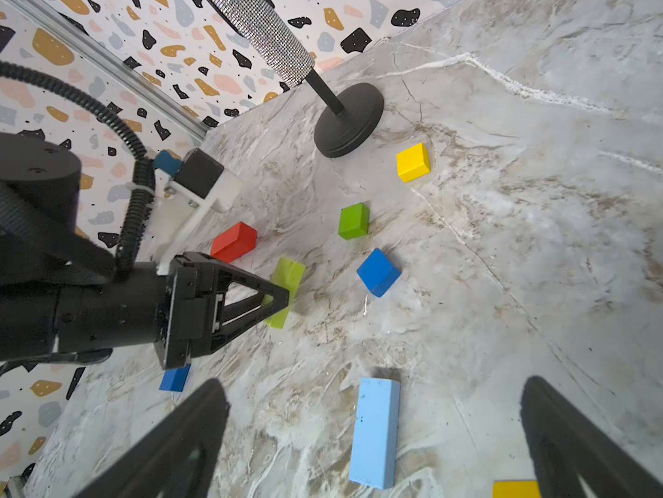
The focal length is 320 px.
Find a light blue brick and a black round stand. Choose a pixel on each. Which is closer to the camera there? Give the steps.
Light blue brick: at (375, 433), depth ≈ 21.9 cm
Black round stand: at (349, 121), depth ≈ 41.7 cm
Compare the depths: 21.9 < 41.7
Closer to the camera: light blue brick
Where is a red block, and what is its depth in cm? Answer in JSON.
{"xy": [234, 241], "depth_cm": 42.8}
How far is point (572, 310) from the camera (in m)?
0.200
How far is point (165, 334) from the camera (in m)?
0.214
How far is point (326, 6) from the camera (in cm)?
52.3
